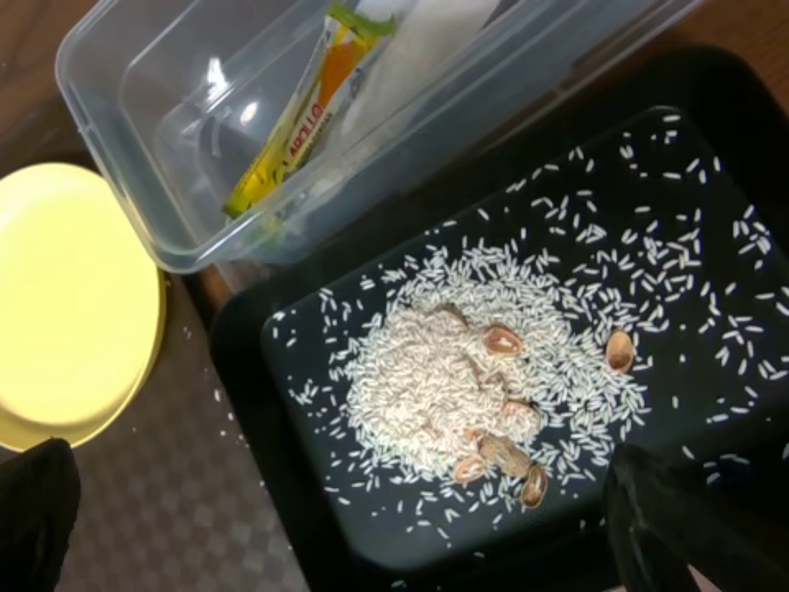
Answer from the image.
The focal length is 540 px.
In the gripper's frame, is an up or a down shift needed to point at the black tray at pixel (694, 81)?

To aim directly at the black tray at pixel (694, 81), the end effector must shift, in its own frame, up.

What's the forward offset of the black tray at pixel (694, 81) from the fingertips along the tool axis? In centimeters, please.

Roughly 19 centimeters ahead of the tips.

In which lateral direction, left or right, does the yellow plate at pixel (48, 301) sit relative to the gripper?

I'm going with left.

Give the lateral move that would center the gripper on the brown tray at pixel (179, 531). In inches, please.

From here, 4 inches to the left.

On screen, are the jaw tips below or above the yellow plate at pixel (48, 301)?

In the shot, the jaw tips are below the yellow plate at pixel (48, 301).

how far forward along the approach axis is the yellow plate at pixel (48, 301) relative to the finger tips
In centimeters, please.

The yellow plate at pixel (48, 301): 25 centimeters.

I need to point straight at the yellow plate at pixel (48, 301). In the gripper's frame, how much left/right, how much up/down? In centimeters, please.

You'd move 19 centimeters to the left and 8 centimeters down.

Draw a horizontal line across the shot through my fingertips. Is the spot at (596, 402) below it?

No.

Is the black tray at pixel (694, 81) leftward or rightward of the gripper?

Hmm, right.

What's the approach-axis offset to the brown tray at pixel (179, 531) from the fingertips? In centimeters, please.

Looks like 16 centimeters.

